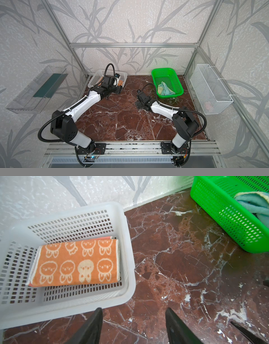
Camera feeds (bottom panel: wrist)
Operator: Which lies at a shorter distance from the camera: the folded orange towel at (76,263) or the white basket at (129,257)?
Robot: white basket
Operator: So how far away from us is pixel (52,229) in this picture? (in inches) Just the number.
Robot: 12.1
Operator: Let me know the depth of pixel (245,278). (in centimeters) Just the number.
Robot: 27.8
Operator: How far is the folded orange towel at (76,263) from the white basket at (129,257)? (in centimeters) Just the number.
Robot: 19.0
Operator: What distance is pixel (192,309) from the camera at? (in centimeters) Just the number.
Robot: 26.2
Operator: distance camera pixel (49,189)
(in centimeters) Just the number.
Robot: 28.5
